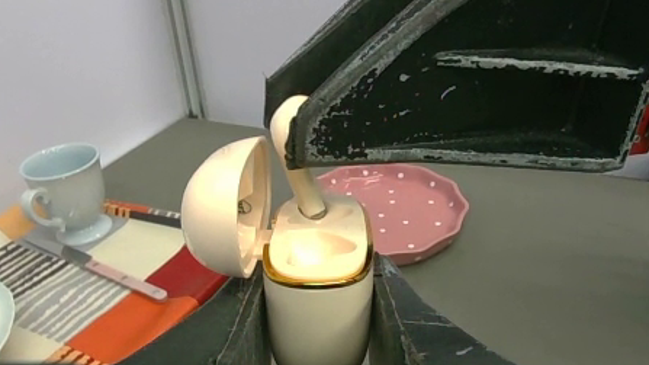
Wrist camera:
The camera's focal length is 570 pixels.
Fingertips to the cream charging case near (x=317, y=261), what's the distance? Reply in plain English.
Approximately 37 millimetres.

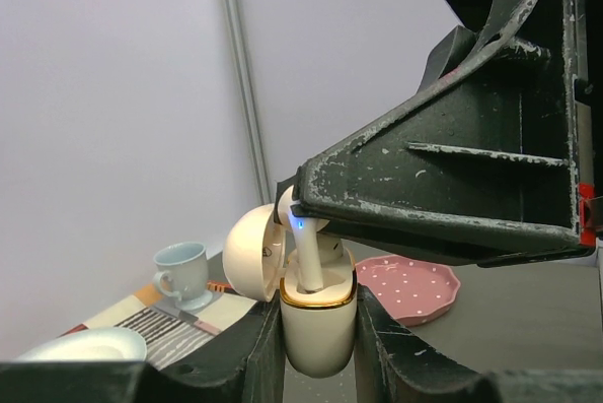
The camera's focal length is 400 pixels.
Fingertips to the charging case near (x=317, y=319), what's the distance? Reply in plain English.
Approximately 42 millimetres.

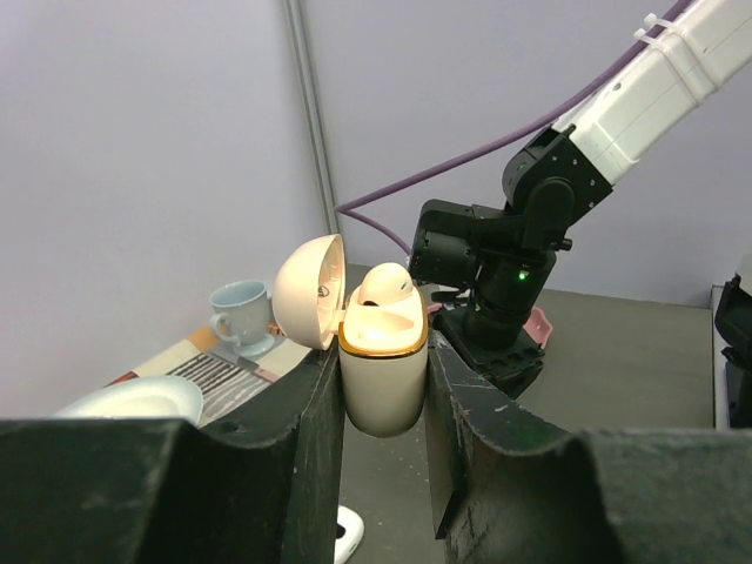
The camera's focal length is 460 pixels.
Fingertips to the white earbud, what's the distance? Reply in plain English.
Approximately 25 millimetres.

